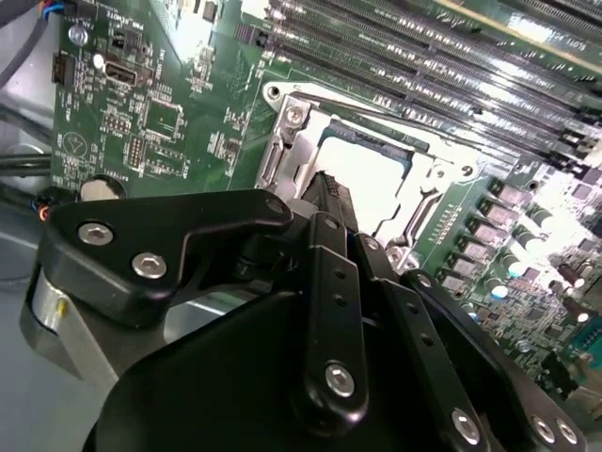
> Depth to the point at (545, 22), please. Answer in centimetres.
14.3 cm, roughly.
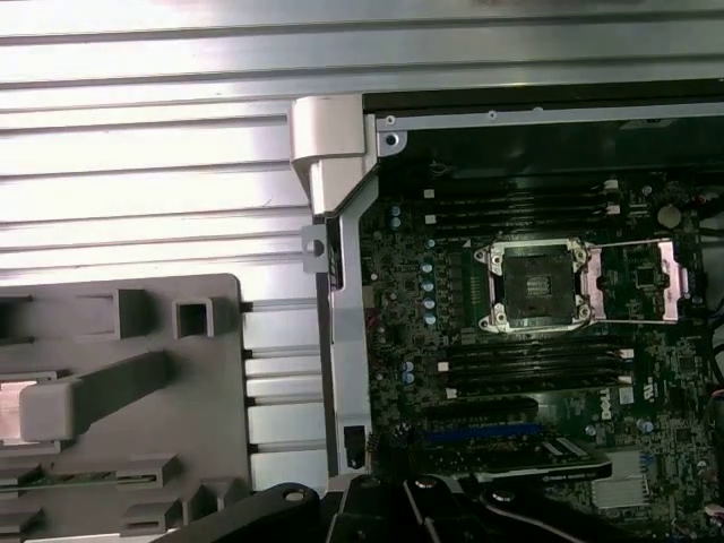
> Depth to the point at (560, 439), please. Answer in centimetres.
33.3 cm, roughly.
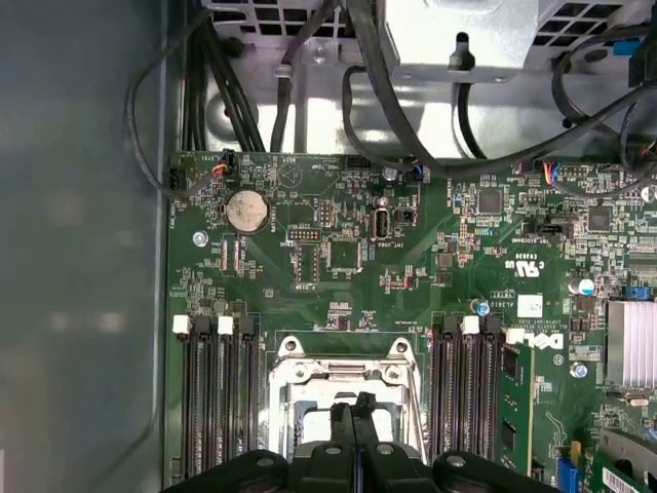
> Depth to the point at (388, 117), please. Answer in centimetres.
15.0 cm, roughly.
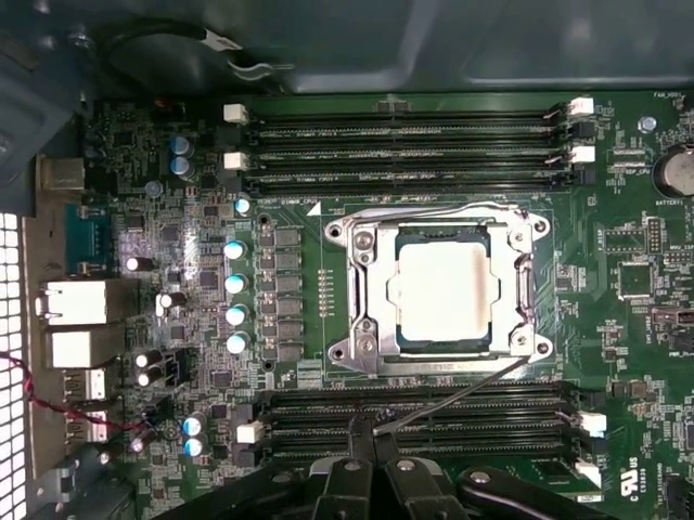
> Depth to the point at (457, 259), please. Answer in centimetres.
19.1 cm, roughly.
